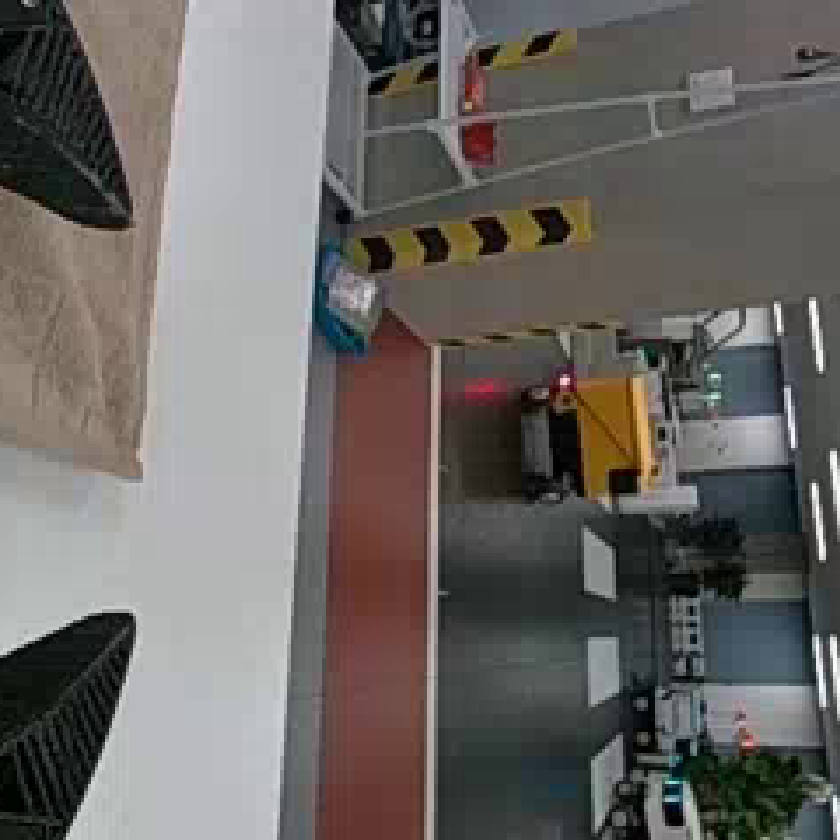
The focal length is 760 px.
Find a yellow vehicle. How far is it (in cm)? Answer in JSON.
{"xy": [586, 418], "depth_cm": 467.3}
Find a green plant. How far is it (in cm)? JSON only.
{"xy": [754, 789], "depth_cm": 796.0}
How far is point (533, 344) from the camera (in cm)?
540.9
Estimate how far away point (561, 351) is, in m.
6.286
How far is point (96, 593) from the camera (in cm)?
34.6
